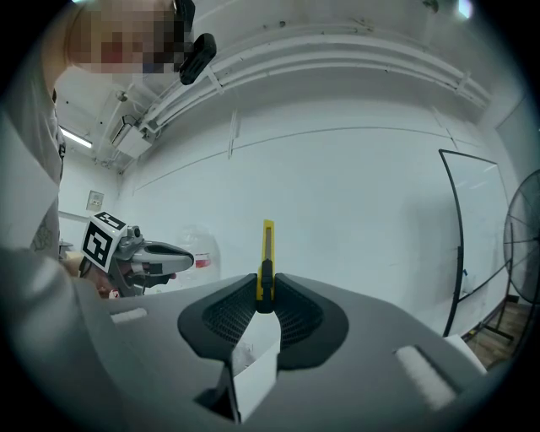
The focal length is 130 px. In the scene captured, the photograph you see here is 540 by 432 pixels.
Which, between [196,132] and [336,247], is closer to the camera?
[336,247]

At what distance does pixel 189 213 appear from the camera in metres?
1.188

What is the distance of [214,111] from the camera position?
4.910 ft

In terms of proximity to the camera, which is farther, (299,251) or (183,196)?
(183,196)

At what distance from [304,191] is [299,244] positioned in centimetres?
36.9

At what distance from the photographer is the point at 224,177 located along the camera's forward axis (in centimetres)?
112.8

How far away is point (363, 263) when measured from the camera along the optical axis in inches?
26.06

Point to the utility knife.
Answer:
[267, 245]

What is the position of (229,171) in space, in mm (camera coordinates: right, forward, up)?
(-353, 1121, 379)

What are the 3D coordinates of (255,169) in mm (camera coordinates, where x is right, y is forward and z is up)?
(-110, 1038, 367)

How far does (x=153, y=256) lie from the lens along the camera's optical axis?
16.1 cm

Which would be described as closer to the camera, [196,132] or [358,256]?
[358,256]

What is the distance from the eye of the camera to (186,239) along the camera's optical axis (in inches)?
32.51

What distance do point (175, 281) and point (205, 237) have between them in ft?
2.471

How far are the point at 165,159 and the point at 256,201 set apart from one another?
1.878 metres

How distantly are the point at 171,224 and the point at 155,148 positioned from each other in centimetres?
205.6

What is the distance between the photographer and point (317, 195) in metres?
0.840

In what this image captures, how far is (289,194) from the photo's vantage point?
35.55 inches
